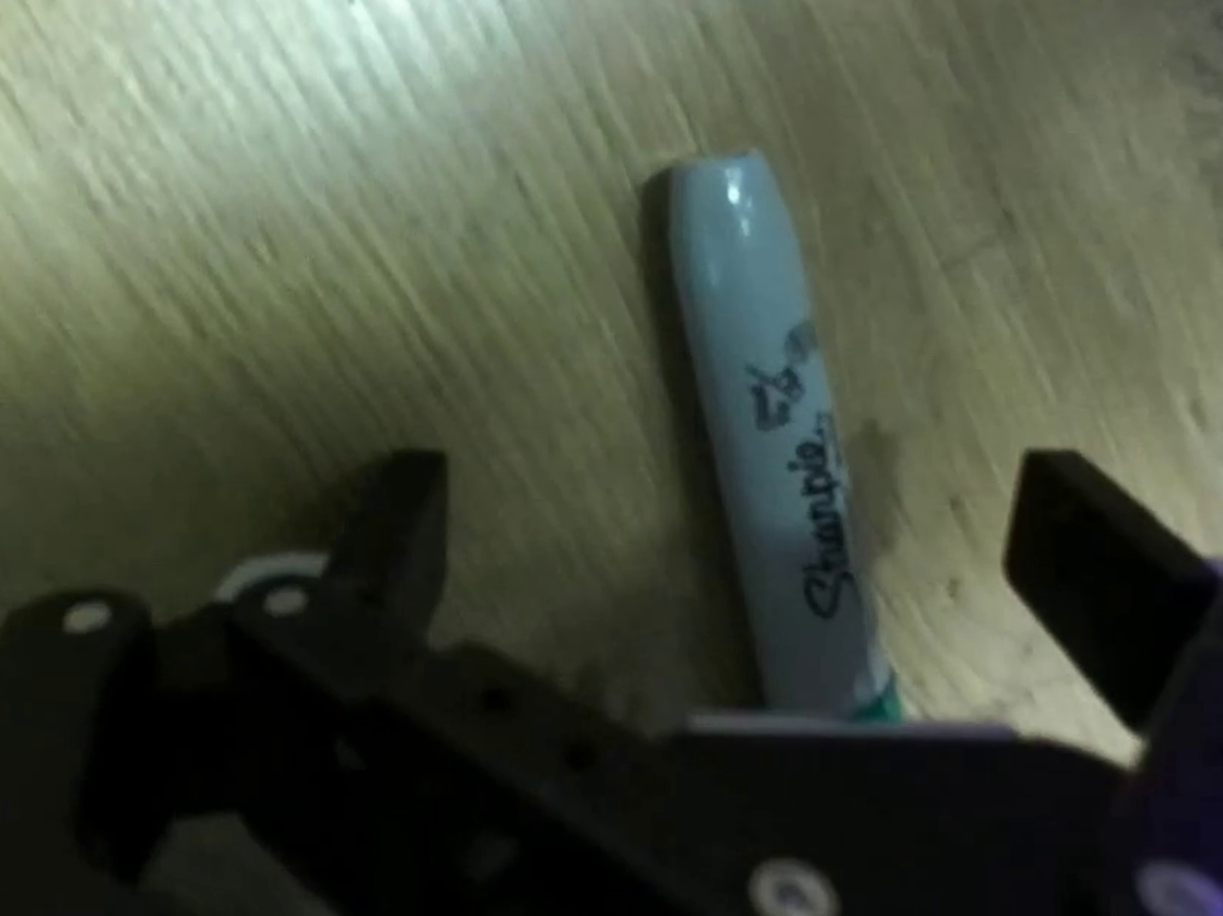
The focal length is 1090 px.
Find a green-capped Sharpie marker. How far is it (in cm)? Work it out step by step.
Position in the image: (773, 440)
Edges: (712, 455), (836, 427)
Apparent span = √((836 - 712)² + (455 - 427)²) = 127 px
Actual span ≈ 1.8 cm
Distance = focal length × actual span / apparent span = 1090 × 1.8 / 127 = 15.4 cm
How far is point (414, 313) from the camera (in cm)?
15.2
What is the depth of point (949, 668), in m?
0.190
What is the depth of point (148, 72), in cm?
13.7
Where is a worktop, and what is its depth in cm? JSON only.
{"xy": [128, 246], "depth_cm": 13.9}
